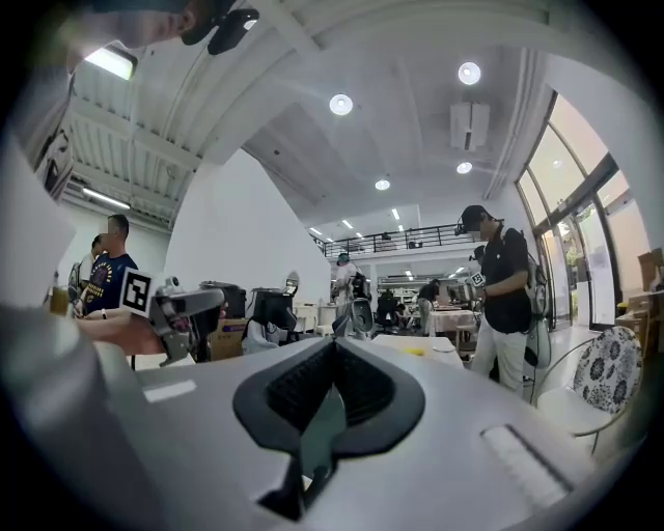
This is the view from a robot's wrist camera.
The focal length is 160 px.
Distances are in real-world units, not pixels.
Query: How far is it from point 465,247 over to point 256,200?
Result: 6.5 m
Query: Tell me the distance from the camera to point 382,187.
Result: 5.2 m
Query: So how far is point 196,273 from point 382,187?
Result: 5.7 m
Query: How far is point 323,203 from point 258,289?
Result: 6.7 m
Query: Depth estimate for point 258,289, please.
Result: 2.3 m
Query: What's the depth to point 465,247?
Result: 4.6 m
